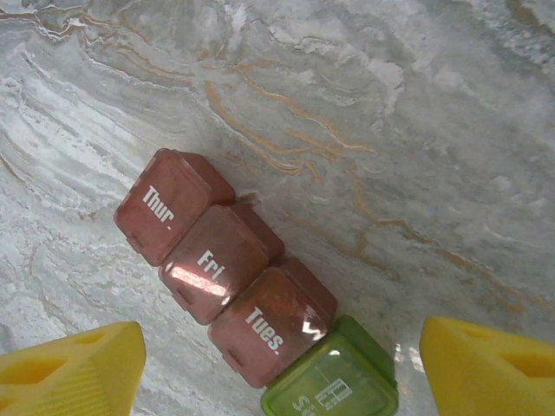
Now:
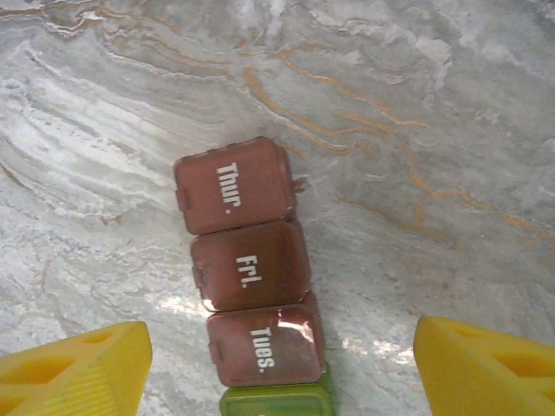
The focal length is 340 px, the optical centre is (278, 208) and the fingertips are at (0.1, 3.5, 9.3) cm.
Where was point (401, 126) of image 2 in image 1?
[349, 150]
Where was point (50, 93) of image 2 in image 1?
[40, 93]
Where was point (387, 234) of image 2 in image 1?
[328, 257]
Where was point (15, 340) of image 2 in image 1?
[7, 314]
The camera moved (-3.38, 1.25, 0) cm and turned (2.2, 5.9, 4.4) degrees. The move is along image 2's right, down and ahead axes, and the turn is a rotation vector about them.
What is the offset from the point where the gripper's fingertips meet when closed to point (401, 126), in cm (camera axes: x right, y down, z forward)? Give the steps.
In image 1: (349, 150)
Lens distortion: small
With the camera's turn undone = (349, 150) rotated by (-2.2, -5.9, -4.4) degrees = (309, 160)
Disparity in x = 309 - 401 = -92 px
Pixels from centre = 309 - 278 = 31 px
Depth = (focal length * move right - pixels from centre * move ahead) / disparity = (340 * (-3.38) - 31 * 0) / (-92) = (-1149.2 - 0) / (-92) = -1149.2 / (-92) = 12.5 cm
Right of the camera = (x - centre x) * depth / focal length = (401 - 278) * 12.5 / 340 = 4.5 cm
Down from the camera = (y - centre y) * depth / focal length = (126 - 208) * 12.5 / 340 = -3.0 cm
From the fingertips = (right, down, depth) - fingertips = (4.5, -3.0, 12.5) - (0.1, 3.5, 9.3) = (4.4, -6.5, 3.2) cm
Between the fingers? no
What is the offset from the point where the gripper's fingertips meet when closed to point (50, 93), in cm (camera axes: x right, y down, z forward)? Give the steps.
In image 1: (40, 93)
Lens distortion: small
With the camera's turn undone = (40, 93) rotated by (-2.2, -5.9, -4.4) degrees = (-22, 120)
Disparity in x = -22 - 50 = -72 px
Pixels from centre = -22 - 278 = -300 px
Depth = (focal length * move right - pixels from centre * move ahead) / disparity = (340 * (-3.38) - (-300) * 0) / (-72) = (-1149.2 - 0) / (-72) = -1149.2 / (-72) = 16.0 cm
Right of the camera ≈ -10.9 cm
Down from the camera ≈ -5.5 cm
From the fingertips = (right, down, depth) - fingertips = (-10.9, -5.5, 16.0) - (0.1, 3.5, 9.3) = (-11.0, -9.0, 6.7) cm
Between the fingers? no
